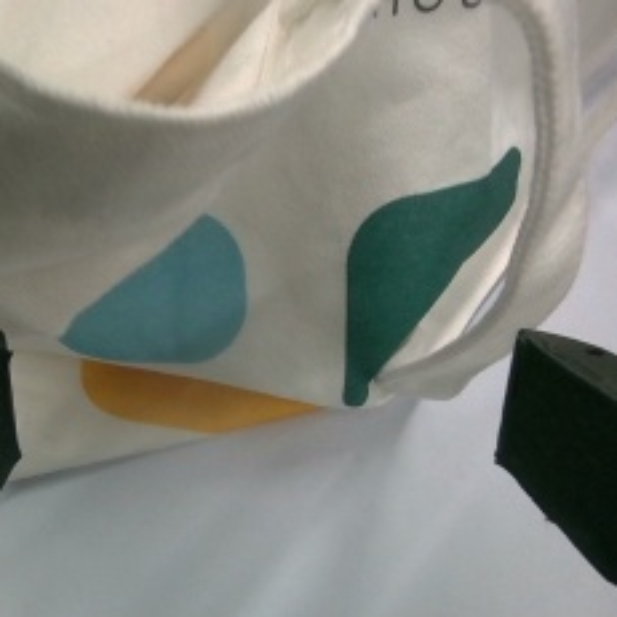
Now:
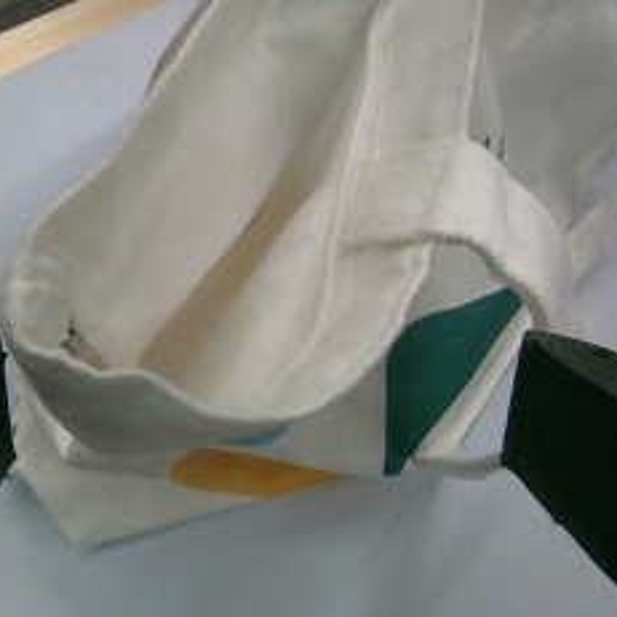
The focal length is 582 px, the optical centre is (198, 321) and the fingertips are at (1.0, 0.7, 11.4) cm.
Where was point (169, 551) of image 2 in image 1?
[99, 493]
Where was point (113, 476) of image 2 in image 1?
[35, 404]
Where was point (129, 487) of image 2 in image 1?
[55, 417]
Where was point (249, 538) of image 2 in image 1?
[191, 479]
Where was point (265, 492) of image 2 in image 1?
[211, 429]
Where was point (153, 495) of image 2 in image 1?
[83, 426]
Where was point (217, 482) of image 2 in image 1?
[156, 414]
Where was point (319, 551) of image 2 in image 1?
[269, 495]
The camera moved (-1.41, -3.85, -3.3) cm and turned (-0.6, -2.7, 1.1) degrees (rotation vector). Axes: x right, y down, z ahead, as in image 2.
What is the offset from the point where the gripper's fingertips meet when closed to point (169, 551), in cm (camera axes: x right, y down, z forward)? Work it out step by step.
Match in image 1: (99, 493)
Lens distortion: small
Corrected for the turn = (99, 493) rotated by (0.6, 2.7, -1.1) degrees = (130, 487)
Disparity in y = 487 - 551 = -64 px
Pixels from centre = 487 - 321 = 166 px
Depth = (focal length · move down - pixels from centre · move ahead) / disparity = (582 · (-3.85) - 166 · (-3.3)) / (-64) = (-2240.7 - (-547.8)) / (-64) = -1692.9 / (-64) = 26.5 cm
Right of the camera = (x - centre x) · depth / focal length = (169 - 198) · 26.5 / 582 = -1.3 cm
Down from the camera = (y - centre y) · depth / focal length = (551 - 321) · 26.5 / 582 = 10.5 cm
Offset = (right, down, depth) - fingertips = (-1.3, 10.5, 26.5) - (1.0, 0.7, 11.4) = (-2.3, 9.8, 15.1) cm
Would closing now pinch that exact spot? no
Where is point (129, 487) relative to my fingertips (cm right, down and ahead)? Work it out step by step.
Match in image 1: (55, 417)
Lens distortion: small
Corrected for the turn = (55, 417) rotated by (0.6, 2.7, -1.1) degrees = (86, 412)
Disparity in y = 412 - 487 = -75 px
Pixels from centre = 412 - 321 = 91 px
Depth = (focal length · move down - pixels from centre · move ahead) / disparity = (582 · (-3.85) - 91 · (-3.3)) / (-75) = (-2240.7 - (-300.3)) / (-75) = -1940.4 / (-75) = 25.9 cm
Right of the camera = (x - centre x) · depth / focal length = (129 - 198) · 25.9 / 582 = -3.1 cm
Down from the camera = (y - centre y) · depth / focal length = (487 - 321) · 25.9 / 582 = 7.4 cm
Offset = (right, down, depth) - fingertips = (-3.1, 7.4, 25.9) - (1.0, 0.7, 11.4) = (-4.1, 6.7, 14.5) cm
Would closing now pinch that exact spot? no
